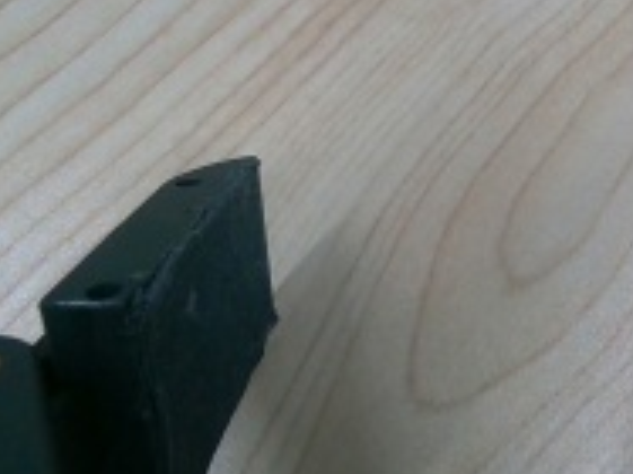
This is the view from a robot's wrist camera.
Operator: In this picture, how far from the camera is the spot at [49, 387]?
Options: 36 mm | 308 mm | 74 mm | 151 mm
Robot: 74 mm
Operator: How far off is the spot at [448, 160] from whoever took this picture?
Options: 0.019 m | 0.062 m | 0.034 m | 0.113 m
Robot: 0.113 m
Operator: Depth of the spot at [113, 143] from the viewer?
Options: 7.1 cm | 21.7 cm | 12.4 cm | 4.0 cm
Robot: 12.4 cm
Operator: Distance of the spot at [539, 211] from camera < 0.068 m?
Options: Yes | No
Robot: No
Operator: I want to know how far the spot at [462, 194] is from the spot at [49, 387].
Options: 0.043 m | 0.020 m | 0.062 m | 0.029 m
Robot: 0.062 m
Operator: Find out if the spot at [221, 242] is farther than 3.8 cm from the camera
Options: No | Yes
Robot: Yes
